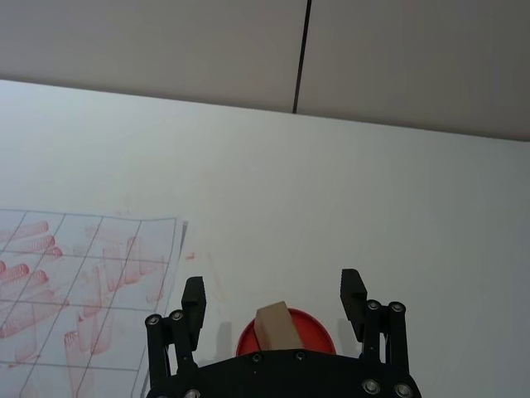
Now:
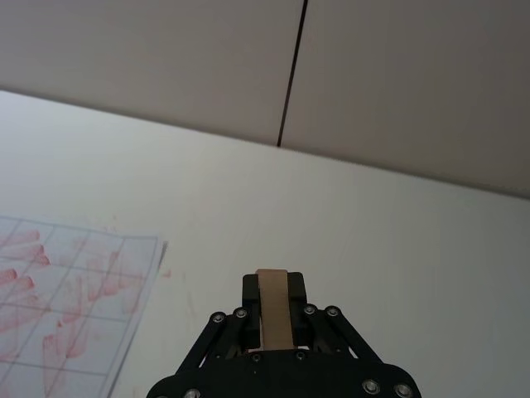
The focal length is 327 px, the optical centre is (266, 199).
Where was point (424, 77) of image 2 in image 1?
[454, 16]
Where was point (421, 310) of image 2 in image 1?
[474, 273]
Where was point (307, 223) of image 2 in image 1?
[337, 190]
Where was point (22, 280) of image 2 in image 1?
[35, 275]
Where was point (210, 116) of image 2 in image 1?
[218, 86]
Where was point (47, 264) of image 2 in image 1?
[60, 255]
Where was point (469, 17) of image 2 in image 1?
out of view
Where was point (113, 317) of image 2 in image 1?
[137, 306]
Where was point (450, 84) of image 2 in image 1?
[484, 22]
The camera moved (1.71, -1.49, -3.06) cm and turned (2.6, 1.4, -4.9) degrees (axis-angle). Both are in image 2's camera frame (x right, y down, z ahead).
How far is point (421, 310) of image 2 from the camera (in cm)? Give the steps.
Same point in image 1: (474, 273)
Lens distortion: small
Corrected for the turn = (474, 273) rotated by (-2.6, -1.4, 4.9) degrees = (458, 305)
Disparity in x = 458 - 421 = 37 px
Pixels from centre = 458 - 266 = 192 px
Depth = (focal length * move right - pixels from centre * move ahead) / disparity = (327 * 1.71 - 192 * (-3.06)) / 37 = (559.17 - (-587.52)) / 37 = 1146.69 / 37 = 31.0 cm
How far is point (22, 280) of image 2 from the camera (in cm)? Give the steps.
Same point in image 1: (35, 275)
Lens distortion: small
Corrected for the turn = (35, 275) rotated by (-2.6, -1.4, 4.9) degrees = (14, 271)
Disparity in y = 271 - 280 = -9 px, too small to triangulate
Depth by eye ≈ 26.5 cm
